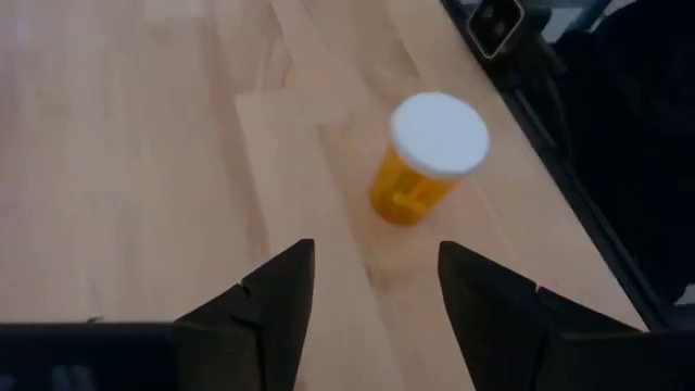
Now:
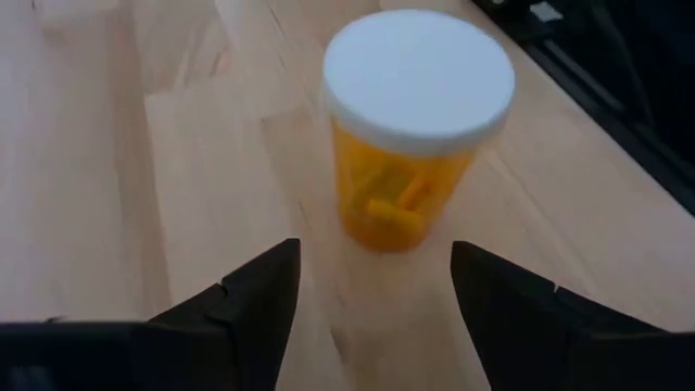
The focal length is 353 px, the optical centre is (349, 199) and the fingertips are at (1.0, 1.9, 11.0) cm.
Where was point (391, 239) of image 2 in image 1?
[404, 218]
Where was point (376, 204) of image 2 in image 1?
[398, 195]
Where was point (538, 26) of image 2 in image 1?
[512, 79]
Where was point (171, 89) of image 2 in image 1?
[253, 92]
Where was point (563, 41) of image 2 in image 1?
[526, 93]
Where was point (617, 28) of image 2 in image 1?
[561, 95]
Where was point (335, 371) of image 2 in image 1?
[366, 292]
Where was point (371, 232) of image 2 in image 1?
[392, 213]
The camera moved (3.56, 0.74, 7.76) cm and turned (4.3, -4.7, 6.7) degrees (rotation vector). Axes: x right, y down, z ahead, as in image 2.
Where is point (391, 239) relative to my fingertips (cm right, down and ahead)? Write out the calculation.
Same point in image 1: (404, 218)
Lens distortion: small
Without the rotation = (404, 218) rotated by (-4.3, 4.7, -6.7) degrees = (438, 237)
Shift in x = 438 − 391 = 47 px
Pixels from centre = 438 − 349 = 89 px
Depth = (focal length × move right − pixels from centre × move ahead) / shift = (353 × 3.56 − 89 × 7.76) / 47 = (1256.68 − 690.64) / 47 = 566.04 / 47 = 12.0 cm
Right of the camera = (x − centre x) × depth / focal length = (391 − 349) × 12.0 / 353 = 1.4 cm
Down from the camera = (y − centre y) × depth / focal length = (239 − 199) × 12.0 / 353 = 1.4 cm
Offset = (right, down, depth) − fingertips = (1.4, 1.4, 12.0) − (1.0, 1.9, 11.0) = (0.4, -0.5, 1.0) cm
Would closing now pinch that exact spot? maybe
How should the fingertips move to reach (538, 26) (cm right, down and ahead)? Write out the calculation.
Same point in image 1: (512, 79)
Lens distortion: small
Without the rotation = (512, 79) rotated by (-4.3, 4.7, -6.7) degrees = (530, 84)
Shift in y = 84 − 26 = 58 px
Pixels from centre = 84 − 199 = -115 px
Depth = (focal length × move down − pixels from centre × move ahead) / shift = (353 × 0.74 − (-115) × 7.76) / 58 = (261.22 − (-892.4)) / 58 = 1153.62 / 58 = 19.9 cm
Right of the camera = (x − centre x) × depth / focal length = (538 − 349) × 19.9 / 353 = 10.7 cm
Down from the camera = (y − centre y) × depth / focal length = (26 − 199) × 19.9 / 353 = -9.8 cm
Offset = (right, down, depth) − fingertips = (10.7, -9.8, 19.9) − (1.0, 1.9, 11.0) = (9.7, -11.7, 8.9) cm
Would closing now pinch that exact spot? no
